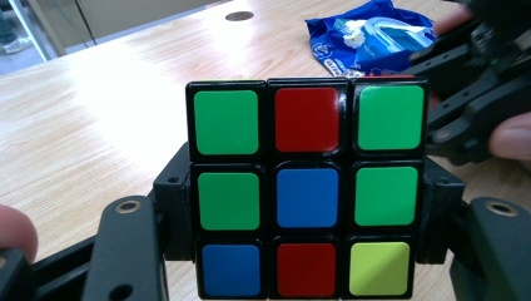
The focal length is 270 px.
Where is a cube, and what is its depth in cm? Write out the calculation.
Pixel: (306, 188)
Endpoints: (190, 188), (421, 188)
Size in the image = 421 - 190 = 231 px
True size ~ 6.2 cm
Distance = focal length * true size / size in the image = 270 * 6.2 / 231 = 7.2 cm
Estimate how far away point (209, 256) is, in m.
0.077
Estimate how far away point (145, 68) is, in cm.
33.8
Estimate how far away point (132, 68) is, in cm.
34.1
